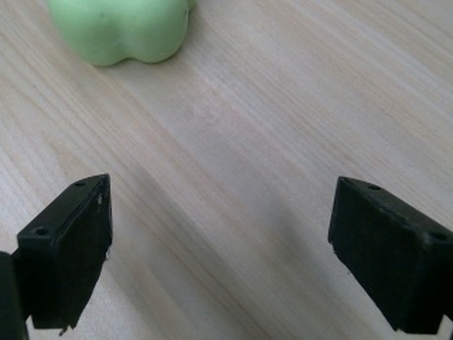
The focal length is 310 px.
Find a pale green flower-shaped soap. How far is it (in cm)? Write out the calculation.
Location: (112, 30)
Edges: (60, 32), (186, 32)
Size in pixels = 186 - 60 = 126 px
Real size ≈ 4.9 cm
Distance = focal length × real size / size in pixels = 310 × 4.9 / 126 = 12.1 cm
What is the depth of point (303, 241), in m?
0.119
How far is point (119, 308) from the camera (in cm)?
11.6
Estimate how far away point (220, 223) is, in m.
0.122
